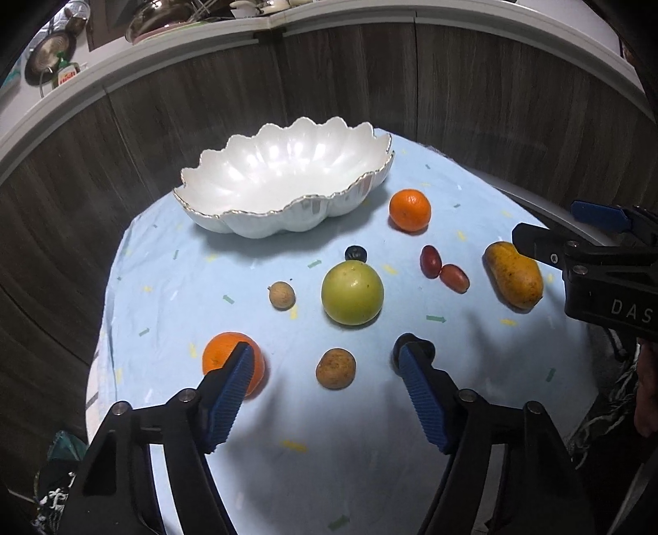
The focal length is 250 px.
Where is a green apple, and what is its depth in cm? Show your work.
Pixel: (353, 293)
Opposite edges: (337, 264), (366, 322)
Span in pixels = √((366 − 337)² + (322 − 264)²) = 65 px
Actual span ≈ 4.6 cm
Distance from the camera = focal length × actual span ÷ span in pixels = 250 × 4.6 ÷ 65 = 17.7 cm
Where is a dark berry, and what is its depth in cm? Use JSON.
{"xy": [356, 253], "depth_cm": 23.3}
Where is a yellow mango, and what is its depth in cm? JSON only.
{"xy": [513, 275], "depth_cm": 16.9}
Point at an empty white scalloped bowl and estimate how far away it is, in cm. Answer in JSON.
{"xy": [284, 181], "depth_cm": 35.0}
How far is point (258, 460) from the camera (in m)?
0.13
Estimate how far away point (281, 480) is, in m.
0.12
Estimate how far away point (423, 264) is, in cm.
21.6
